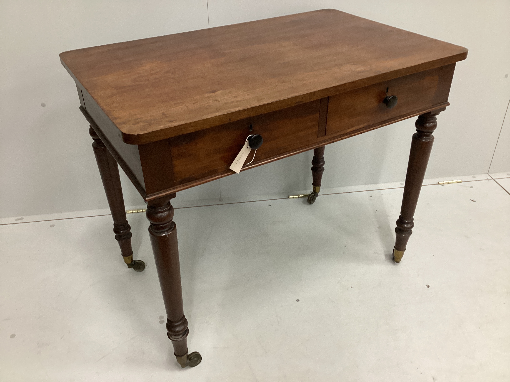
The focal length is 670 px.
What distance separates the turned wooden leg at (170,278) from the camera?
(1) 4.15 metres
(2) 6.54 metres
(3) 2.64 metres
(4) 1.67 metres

(4) 1.67 metres

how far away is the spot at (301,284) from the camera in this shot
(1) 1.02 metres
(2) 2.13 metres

(2) 2.13 metres

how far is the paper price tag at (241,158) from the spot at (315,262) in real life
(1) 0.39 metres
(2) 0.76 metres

(2) 0.76 metres

